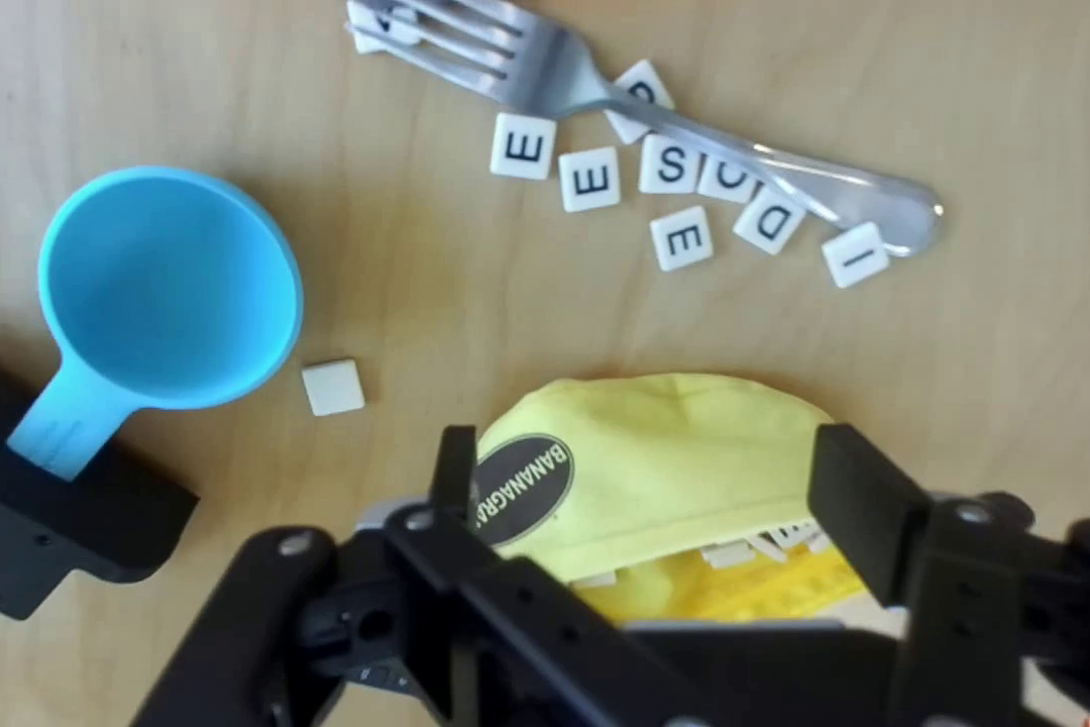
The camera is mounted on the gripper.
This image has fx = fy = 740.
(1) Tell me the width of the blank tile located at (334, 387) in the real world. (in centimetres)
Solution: 2.0 cm.
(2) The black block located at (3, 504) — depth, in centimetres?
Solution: 21.9 cm.
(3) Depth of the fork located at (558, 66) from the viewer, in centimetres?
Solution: 22.4 cm.
